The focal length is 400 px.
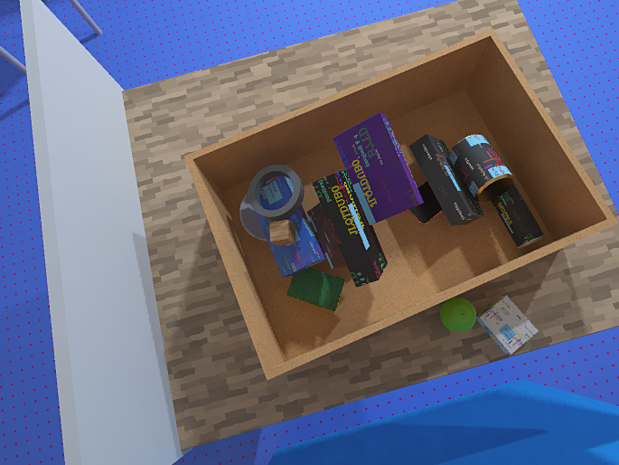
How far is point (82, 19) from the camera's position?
210.7 centimetres

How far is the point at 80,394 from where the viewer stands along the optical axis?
0.54 meters

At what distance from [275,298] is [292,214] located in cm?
18.1

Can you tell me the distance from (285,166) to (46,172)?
36.7 centimetres

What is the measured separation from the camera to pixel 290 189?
76.9 centimetres

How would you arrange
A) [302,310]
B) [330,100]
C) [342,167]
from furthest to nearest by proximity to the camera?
[342,167], [302,310], [330,100]

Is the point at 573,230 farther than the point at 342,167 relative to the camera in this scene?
No

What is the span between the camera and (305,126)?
755 mm

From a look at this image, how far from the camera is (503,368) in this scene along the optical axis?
1540 mm

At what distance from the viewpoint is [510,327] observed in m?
0.73

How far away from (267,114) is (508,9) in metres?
0.61

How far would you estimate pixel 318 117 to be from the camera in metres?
0.74

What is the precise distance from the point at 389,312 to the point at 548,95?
0.59 m

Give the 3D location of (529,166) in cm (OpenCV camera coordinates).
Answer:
(42.4, -12.8, 75.9)

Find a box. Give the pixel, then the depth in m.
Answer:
(378, 168), 0.657 m

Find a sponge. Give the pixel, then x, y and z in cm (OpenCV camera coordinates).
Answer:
(316, 288), at (1.4, 10.7, 77.5)

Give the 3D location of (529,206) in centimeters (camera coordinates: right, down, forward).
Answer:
(44.8, -5.2, 80.3)

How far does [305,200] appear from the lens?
848 millimetres

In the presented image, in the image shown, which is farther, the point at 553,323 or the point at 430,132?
the point at 430,132
